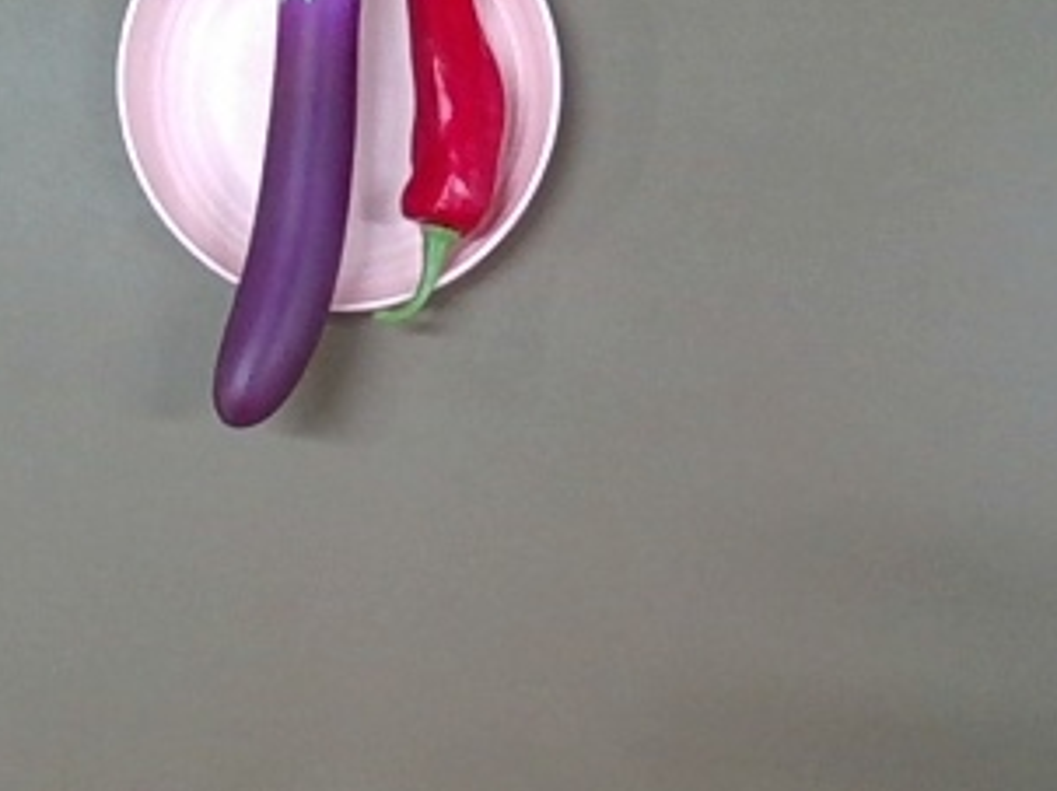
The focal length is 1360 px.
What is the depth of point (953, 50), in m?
0.62
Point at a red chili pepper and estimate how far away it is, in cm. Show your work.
Location: (453, 68)
Endpoints: (415, 120), (503, 127)
Span in the image = √((503 - 415)² + (127 - 120)²) = 88 px
Actual span ≈ 3.8 cm
Distance = focal length × actual span / span in the image = 1360 × 3.8 / 88 = 58.7 cm
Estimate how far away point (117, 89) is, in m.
0.63
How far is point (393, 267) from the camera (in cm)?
62.4
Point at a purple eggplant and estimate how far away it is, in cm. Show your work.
Location: (292, 271)
Endpoints: (266, 131), (353, 145)
Span in the image = √((353 - 266)² + (145 - 131)²) = 88 px
Actual span ≈ 3.7 cm
Distance = focal length × actual span / span in the image = 1360 × 3.7 / 88 = 57.2 cm
